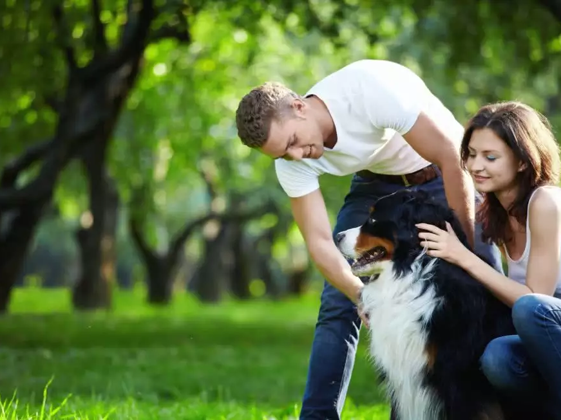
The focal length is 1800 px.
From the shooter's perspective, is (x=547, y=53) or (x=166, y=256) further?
(x=166, y=256)

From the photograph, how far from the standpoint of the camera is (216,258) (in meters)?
48.6

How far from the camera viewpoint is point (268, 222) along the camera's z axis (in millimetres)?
48937

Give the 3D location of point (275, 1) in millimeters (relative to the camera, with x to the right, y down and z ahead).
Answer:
(-54, -2191, 18875)

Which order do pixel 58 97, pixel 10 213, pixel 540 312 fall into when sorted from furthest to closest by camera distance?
pixel 10 213 > pixel 58 97 > pixel 540 312

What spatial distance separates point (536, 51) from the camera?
2164cm

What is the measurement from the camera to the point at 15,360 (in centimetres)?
1669

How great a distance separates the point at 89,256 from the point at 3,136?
3491mm

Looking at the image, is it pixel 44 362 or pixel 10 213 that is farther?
pixel 10 213

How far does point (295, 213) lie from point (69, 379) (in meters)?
5.70

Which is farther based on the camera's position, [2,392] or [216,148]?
[216,148]

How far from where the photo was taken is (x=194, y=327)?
89.3 ft

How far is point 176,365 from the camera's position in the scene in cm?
1687

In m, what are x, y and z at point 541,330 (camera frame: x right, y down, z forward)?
(1.11, 0.51, 7.62)

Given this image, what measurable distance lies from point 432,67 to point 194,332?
5.62m

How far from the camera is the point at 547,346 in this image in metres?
7.67

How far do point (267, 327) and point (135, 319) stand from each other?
217cm

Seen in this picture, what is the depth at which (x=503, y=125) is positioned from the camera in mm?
7876

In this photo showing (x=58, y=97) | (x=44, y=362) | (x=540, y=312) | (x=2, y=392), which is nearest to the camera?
(x=540, y=312)

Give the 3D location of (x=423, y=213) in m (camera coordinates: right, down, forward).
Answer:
(0.63, 0.02, 7.98)

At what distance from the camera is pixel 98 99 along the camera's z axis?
25520mm

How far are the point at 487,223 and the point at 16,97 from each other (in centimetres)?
1940

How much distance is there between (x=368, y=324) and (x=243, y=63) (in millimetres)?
23391
